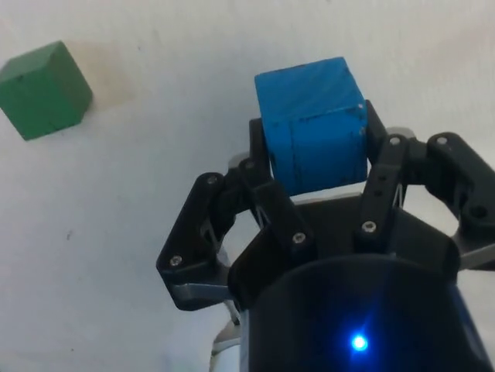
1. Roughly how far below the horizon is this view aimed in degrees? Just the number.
52
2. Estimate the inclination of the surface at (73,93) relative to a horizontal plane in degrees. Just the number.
89
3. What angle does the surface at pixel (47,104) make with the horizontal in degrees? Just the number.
1
